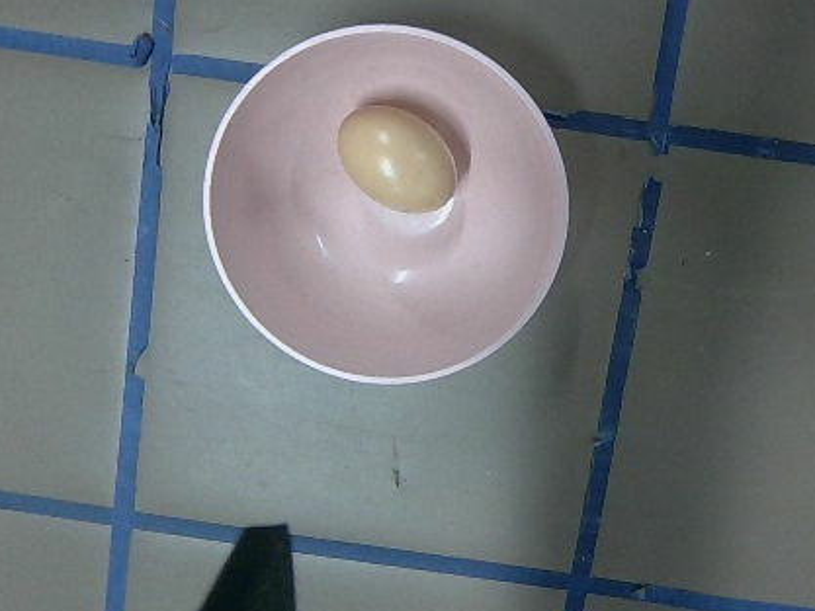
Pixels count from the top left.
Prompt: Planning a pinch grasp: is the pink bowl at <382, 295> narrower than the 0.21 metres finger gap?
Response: Yes

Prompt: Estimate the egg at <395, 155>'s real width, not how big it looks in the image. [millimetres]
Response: Approx. 58 millimetres

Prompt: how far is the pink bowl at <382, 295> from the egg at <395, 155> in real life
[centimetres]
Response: Approx. 7.3 centimetres

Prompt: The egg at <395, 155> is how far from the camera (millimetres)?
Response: Approx. 397 millimetres

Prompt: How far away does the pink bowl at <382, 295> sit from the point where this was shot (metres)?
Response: Approx. 0.430 metres

